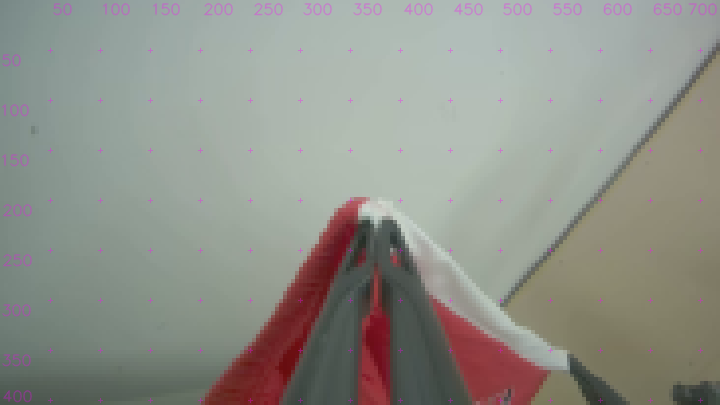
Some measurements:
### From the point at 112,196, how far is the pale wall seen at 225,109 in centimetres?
16.4

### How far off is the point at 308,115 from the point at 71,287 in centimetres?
37.5

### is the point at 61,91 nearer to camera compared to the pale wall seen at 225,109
yes

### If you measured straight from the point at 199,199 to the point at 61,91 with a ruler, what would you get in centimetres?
17.3

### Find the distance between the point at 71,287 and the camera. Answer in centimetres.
36.3

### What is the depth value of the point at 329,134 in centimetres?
45.3

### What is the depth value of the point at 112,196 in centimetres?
34.4

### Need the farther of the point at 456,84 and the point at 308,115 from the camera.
point at 456,84

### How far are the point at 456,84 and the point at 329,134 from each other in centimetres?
23.4

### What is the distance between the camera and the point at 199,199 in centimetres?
40.2

